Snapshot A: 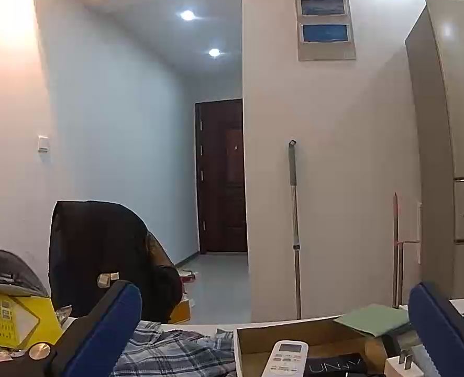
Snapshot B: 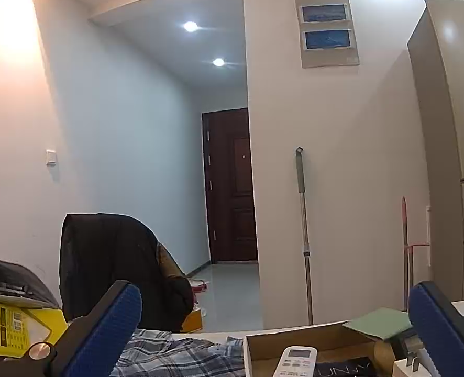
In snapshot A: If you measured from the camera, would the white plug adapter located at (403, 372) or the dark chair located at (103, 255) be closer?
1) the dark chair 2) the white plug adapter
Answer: 2
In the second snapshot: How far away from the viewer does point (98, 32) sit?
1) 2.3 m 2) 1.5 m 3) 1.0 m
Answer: 1
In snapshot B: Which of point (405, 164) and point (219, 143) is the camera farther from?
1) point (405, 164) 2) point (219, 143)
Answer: 2
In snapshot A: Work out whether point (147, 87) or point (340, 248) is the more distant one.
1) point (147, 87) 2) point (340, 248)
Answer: 1
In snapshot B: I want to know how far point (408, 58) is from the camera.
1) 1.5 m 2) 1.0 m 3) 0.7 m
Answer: 1
